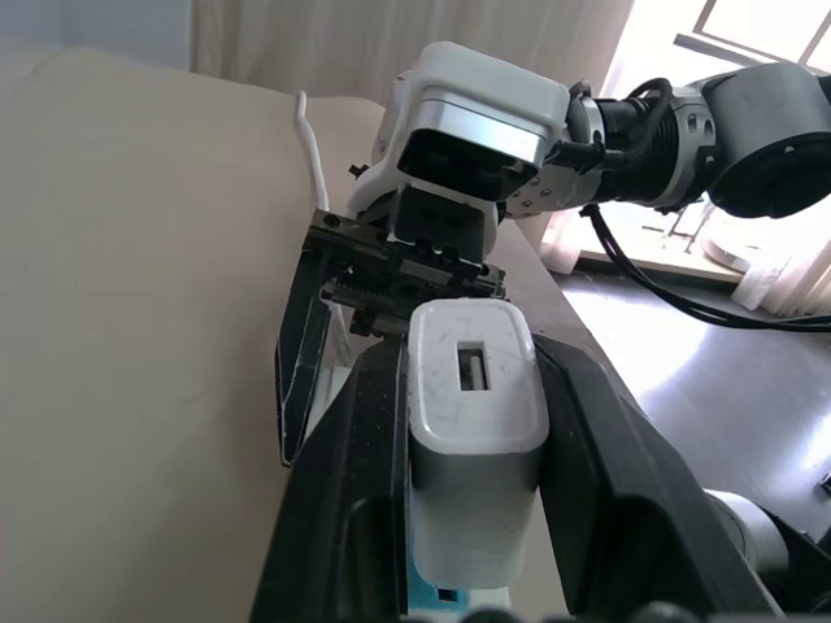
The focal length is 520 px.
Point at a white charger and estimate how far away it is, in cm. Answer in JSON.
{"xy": [474, 386], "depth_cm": 8.5}
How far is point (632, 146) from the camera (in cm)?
24.1
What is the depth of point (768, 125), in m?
0.243
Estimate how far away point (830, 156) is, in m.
0.244
